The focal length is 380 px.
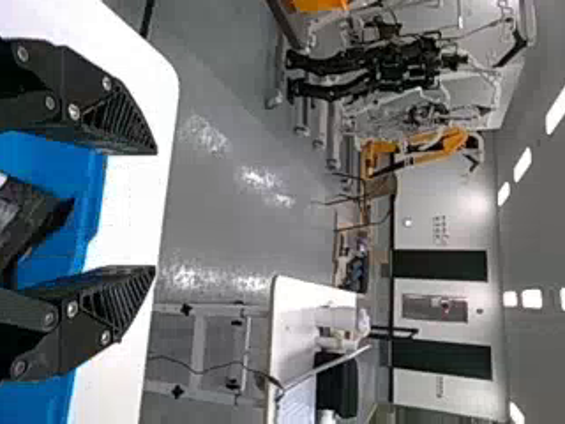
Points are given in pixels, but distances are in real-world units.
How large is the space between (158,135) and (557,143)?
5.85m

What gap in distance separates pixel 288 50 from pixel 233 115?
3.166 feet

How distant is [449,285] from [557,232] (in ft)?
14.26

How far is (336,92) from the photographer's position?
3.07m

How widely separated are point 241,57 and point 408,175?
7.94 meters

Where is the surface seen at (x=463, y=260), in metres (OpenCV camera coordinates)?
(4.271, 1.149, 9.032)

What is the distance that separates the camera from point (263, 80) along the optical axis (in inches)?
110.04

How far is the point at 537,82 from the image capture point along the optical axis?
5725 millimetres

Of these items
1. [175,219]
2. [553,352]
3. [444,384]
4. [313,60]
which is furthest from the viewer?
[444,384]

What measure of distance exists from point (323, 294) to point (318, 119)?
2666 mm

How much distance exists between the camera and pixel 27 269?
340mm

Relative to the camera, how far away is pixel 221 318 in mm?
2182

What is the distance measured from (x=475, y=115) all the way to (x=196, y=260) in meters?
3.05

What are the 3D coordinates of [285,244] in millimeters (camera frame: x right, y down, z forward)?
(21, 269, 3157)

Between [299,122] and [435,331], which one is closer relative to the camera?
[299,122]

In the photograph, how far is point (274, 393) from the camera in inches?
42.34

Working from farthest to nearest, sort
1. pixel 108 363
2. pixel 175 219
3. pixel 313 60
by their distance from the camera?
pixel 313 60
pixel 175 219
pixel 108 363

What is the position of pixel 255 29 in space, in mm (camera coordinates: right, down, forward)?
(-192, -1282, 2659)

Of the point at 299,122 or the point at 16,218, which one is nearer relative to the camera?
the point at 16,218

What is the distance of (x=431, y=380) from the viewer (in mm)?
8978

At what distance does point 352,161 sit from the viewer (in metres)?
5.39

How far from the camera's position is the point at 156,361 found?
65.14 inches

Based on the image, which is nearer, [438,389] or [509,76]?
[509,76]
